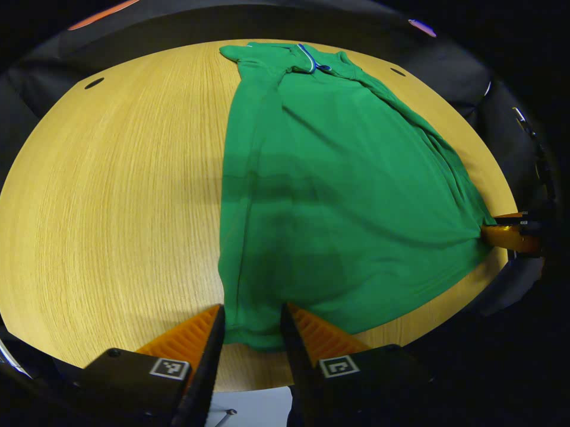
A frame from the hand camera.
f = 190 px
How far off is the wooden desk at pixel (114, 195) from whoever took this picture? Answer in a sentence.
The camera sees the wooden desk at pixel (114, 195) at a depth of 11.5 cm.
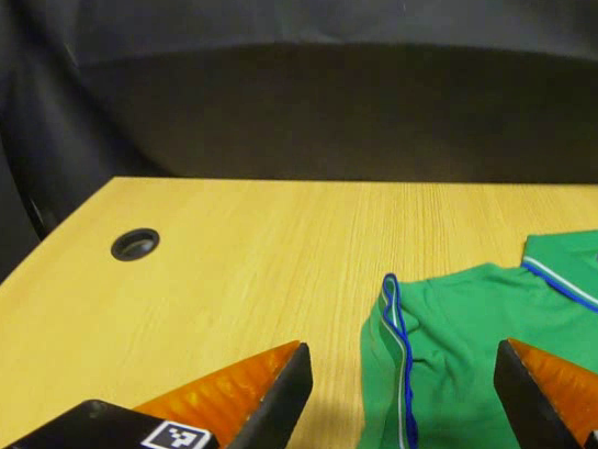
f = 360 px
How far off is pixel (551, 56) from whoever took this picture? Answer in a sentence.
The camera sees pixel (551, 56) at a depth of 22.3 cm.
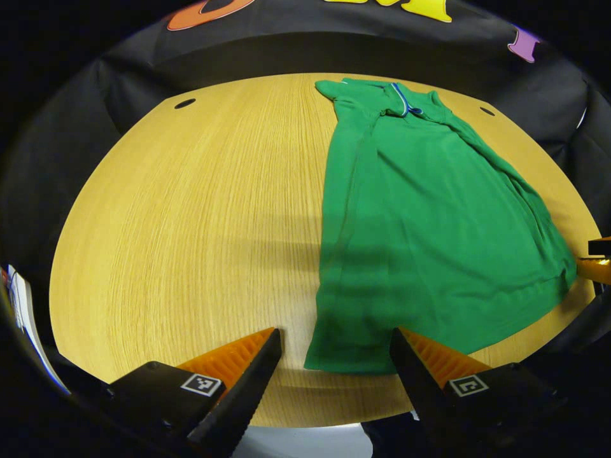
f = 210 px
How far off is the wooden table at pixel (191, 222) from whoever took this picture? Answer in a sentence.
The camera sees the wooden table at pixel (191, 222) at a depth of 17.8 cm.
